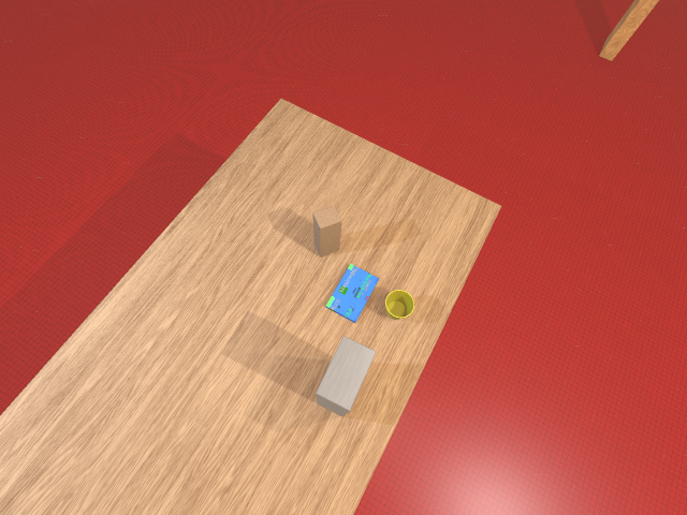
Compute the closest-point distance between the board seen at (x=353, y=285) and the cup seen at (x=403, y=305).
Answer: 32 millimeters
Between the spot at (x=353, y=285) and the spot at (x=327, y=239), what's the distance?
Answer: 94 millimeters
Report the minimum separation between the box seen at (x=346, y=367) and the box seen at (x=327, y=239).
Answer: 187 millimeters
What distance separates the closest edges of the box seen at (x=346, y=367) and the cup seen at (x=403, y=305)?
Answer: 98 millimeters
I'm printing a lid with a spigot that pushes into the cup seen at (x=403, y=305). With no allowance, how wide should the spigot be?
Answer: 45 millimeters
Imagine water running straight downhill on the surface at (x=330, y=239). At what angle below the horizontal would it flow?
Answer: 90 degrees
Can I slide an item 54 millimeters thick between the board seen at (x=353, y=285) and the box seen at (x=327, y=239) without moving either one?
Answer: No
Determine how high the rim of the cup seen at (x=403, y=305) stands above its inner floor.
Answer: 36 millimeters
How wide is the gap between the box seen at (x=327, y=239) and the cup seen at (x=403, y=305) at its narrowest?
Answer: 126 millimeters
